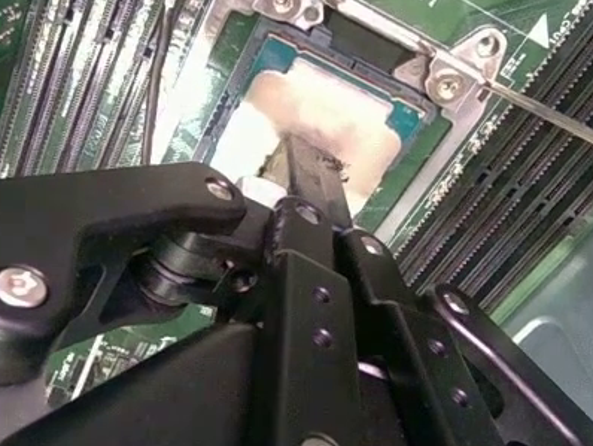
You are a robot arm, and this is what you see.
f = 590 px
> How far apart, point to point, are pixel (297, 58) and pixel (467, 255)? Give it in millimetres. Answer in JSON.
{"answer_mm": 83}
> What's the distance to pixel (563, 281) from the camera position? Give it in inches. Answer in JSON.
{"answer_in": 7}
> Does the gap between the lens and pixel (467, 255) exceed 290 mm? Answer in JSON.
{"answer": false}
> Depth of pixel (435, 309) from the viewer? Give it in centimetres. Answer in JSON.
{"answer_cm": 12}
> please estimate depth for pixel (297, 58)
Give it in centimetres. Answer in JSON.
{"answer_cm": 14}
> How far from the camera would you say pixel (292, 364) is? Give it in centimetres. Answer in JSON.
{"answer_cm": 7}
